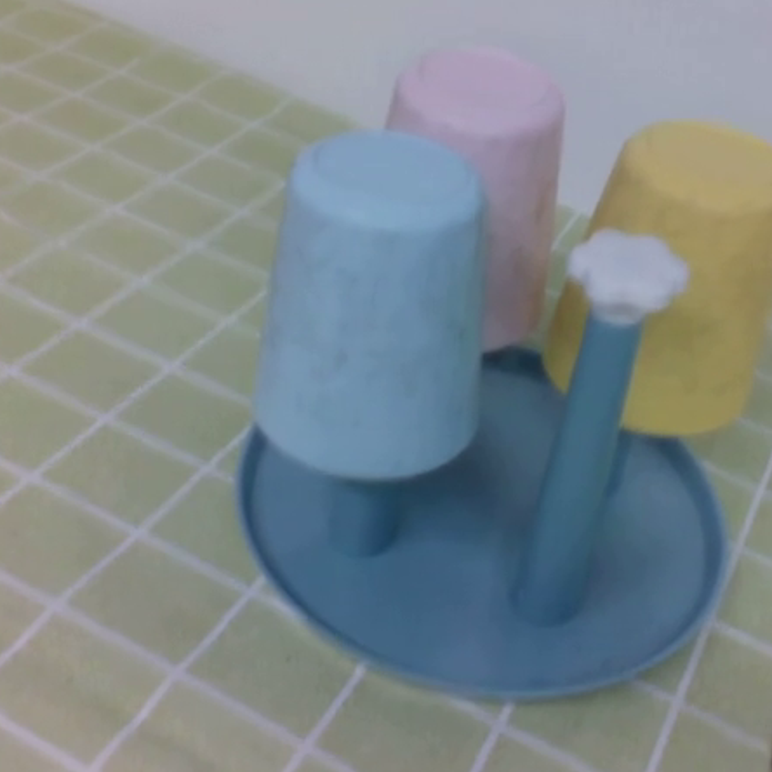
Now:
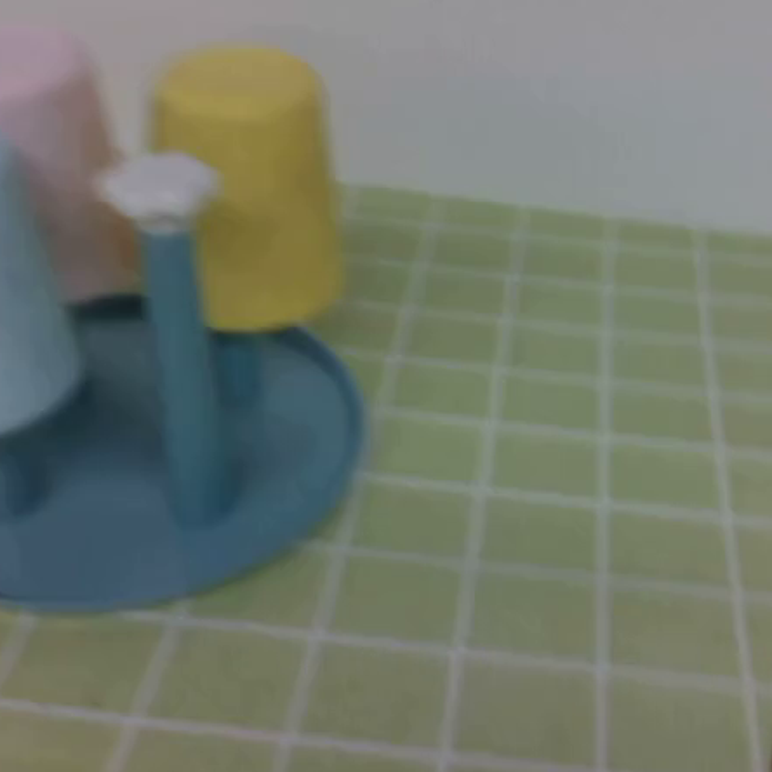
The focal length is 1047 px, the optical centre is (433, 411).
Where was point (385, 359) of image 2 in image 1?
[753, 490]
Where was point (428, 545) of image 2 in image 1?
out of view
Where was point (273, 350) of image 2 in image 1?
[638, 447]
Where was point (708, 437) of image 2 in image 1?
out of view
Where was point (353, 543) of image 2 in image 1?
[690, 691]
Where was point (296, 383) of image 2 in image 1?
[656, 490]
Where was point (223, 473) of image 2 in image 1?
[577, 574]
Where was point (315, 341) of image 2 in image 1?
[688, 453]
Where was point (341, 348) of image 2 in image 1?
[708, 464]
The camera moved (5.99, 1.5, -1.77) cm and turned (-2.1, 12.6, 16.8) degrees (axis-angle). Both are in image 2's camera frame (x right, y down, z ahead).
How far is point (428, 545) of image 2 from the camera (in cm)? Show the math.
Match in image 1: out of view, so can't triangulate
Depth by eye ≈ 39.9 cm
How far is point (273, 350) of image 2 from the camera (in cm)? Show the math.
Match in image 1: (638, 447)
Lens distortion: small
Corrected for the turn = (638, 447) rotated by (2.1, -12.6, -16.8) degrees = (404, 382)
Disparity in x = 404 − 273 = 131 px
Pixels from centre = 404 − 433 = -29 px
Depth = (focal length × move right − pixels from centre × move ahead) ÷ disparity = (1047 × 5.99 − (-29) × (-1.77)) ÷ 131 = (6271.53 − 51.33) ÷ 131 = 6220.2 ÷ 131 = 47.5 cm
